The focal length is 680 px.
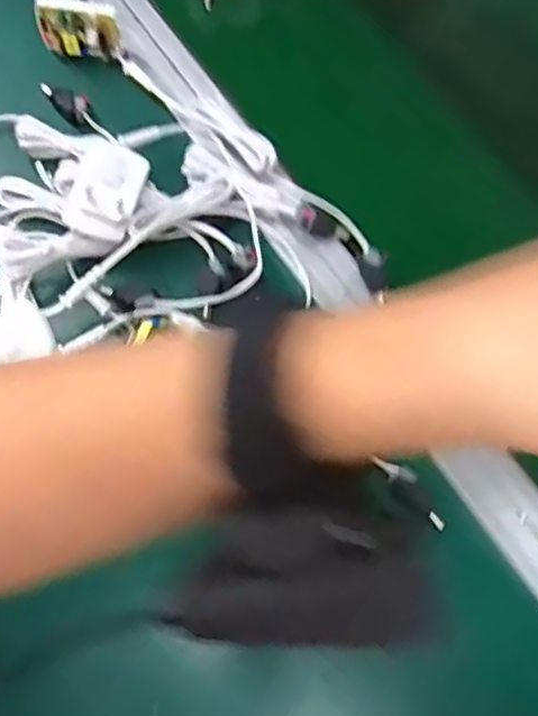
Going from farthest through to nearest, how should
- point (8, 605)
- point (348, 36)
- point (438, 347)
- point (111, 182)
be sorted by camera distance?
point (348, 36) → point (111, 182) → point (8, 605) → point (438, 347)

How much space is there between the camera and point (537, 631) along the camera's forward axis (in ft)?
1.218

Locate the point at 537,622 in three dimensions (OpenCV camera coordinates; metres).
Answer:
(0.148, 0.145, 0.372)

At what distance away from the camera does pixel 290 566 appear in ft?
0.551

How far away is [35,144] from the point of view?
0.463 m

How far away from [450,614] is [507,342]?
276 millimetres

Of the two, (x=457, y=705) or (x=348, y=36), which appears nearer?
(x=457, y=705)

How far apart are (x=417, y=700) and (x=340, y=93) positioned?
525mm

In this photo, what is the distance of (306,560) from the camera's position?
0.550ft

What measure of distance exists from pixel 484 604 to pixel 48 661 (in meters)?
0.239

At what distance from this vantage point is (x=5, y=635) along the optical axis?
364mm

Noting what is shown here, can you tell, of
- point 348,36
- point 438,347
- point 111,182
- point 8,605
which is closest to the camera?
point 438,347

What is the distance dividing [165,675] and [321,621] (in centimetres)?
24.8

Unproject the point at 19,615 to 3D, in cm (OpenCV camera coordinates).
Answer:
(-13.2, 13.6, 36.9)

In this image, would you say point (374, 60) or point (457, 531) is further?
point (374, 60)

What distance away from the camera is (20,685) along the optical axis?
14.30 inches

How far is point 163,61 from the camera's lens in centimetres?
50.7

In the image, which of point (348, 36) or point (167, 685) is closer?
point (167, 685)

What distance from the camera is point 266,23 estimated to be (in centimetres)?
59.1

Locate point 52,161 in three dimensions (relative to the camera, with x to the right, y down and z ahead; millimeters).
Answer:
(-147, -134, 463)

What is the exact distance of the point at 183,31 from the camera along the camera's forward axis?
1.918 ft

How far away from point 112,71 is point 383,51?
269 millimetres

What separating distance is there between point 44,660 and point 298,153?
0.496 m
